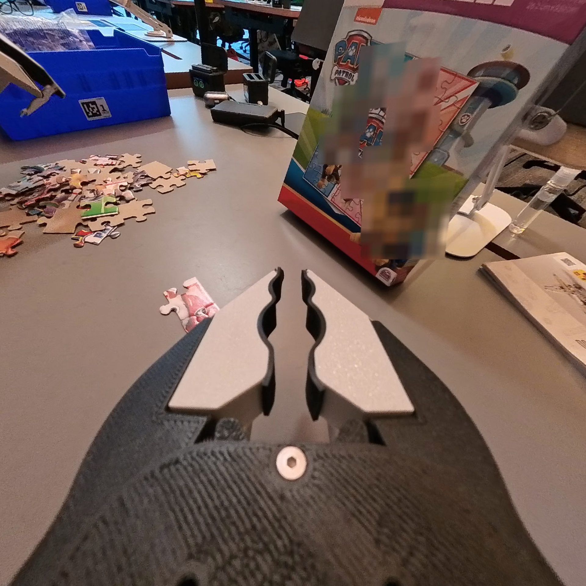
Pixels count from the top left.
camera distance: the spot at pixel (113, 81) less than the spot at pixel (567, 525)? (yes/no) no
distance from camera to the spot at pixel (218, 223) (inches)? 11.9
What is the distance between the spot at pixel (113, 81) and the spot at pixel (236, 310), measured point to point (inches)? 22.4
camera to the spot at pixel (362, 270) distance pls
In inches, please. 10.6
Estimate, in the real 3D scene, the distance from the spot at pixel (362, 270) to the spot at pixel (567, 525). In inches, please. 8.7
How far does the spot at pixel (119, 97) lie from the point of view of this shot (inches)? 17.3
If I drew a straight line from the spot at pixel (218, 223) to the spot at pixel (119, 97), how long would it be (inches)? 14.6
